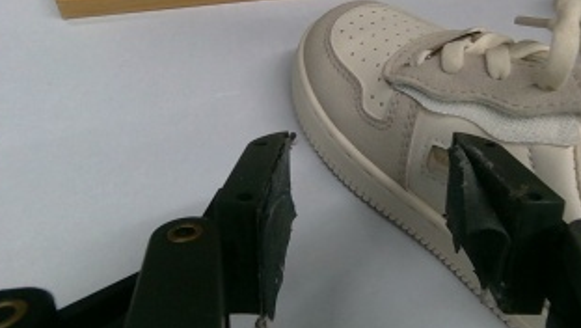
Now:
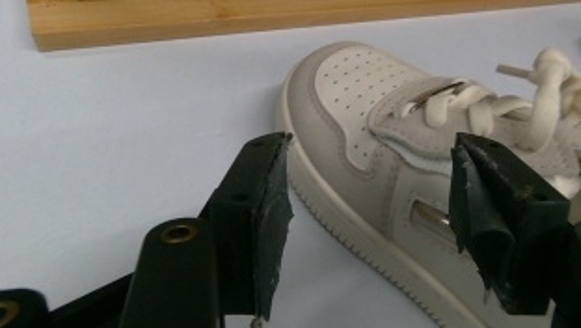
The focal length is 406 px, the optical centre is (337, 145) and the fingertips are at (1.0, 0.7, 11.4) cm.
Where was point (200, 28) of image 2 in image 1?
out of view
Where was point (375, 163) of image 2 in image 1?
[391, 111]
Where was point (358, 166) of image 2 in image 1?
[375, 116]
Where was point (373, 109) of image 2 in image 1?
[389, 60]
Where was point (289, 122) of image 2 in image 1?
[305, 77]
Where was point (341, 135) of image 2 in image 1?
[357, 86]
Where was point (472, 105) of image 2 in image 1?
[489, 49]
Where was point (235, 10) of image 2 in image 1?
out of view
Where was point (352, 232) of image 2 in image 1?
[370, 184]
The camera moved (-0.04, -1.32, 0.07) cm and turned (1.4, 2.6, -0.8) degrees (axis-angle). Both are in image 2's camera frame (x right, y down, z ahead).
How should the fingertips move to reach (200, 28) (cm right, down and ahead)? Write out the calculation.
Match in image 1: out of view, so can't triangulate
Depth by eye ≈ 19.9 cm
Right of the camera = (x - centre x) * depth / focal length = (200 - 337) * 19.9 / 406 = -6.7 cm
Down from the camera = (y - centre y) * depth / focal length = (28 - 145) * 19.9 / 406 = -5.7 cm
Offset = (right, down, depth) - fingertips = (-6.7, -5.7, 19.9) - (1.0, 0.7, 11.4) = (-7.7, -6.4, 8.5) cm
Is that point where the fingertips would close? no
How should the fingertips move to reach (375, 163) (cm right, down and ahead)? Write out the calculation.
Match in image 1: (391, 111)
Lens distortion: small
Without the rotation = (391, 111) rotated by (-1.4, -2.6, 0.8) degrees = (373, 122)
Parallax in y = 122 - 163 = -41 px
Pixels from centre = 122 - 145 = -23 px
Depth = (focal length * move down - pixels from centre * move ahead) / parallax = (406 * (-1.32) - (-23) * 0.07) / (-41) = (-535.92 - (-1.61)) / (-41) = -534.31 / (-41) = 13.0 cm
Right of the camera = (x - centre x) * depth / focal length = (375 - 337) * 13.0 / 406 = 1.2 cm
Down from the camera = (y - centre y) * depth / focal length = (163 - 145) * 13.0 / 406 = 0.6 cm
Offset = (right, down, depth) - fingertips = (1.2, 0.6, 13.0) - (1.0, 0.7, 11.4) = (0.2, -0.1, 1.6) cm
Is that point where the fingertips would close? no
